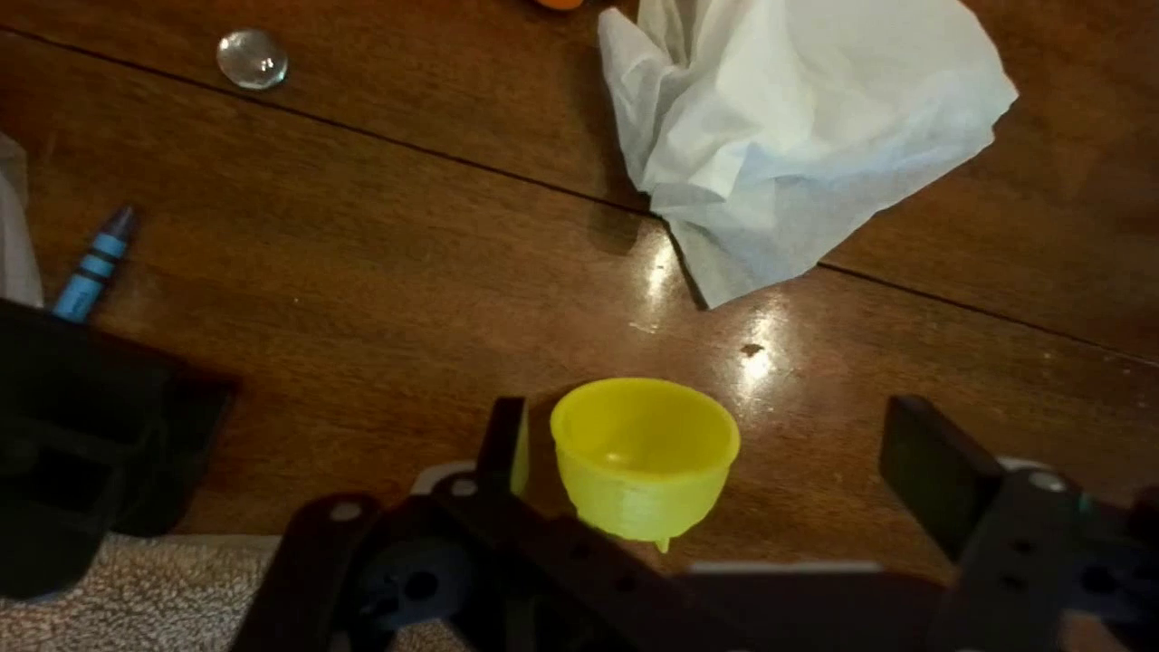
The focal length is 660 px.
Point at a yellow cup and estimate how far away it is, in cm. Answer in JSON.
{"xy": [643, 490], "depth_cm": 18.7}
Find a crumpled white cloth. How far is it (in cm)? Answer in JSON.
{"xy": [797, 136], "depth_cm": 23.6}
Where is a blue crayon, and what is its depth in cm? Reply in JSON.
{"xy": [90, 272], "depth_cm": 20.0}
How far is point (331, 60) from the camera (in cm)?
23.4
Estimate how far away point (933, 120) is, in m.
0.276
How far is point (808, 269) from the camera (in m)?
0.263
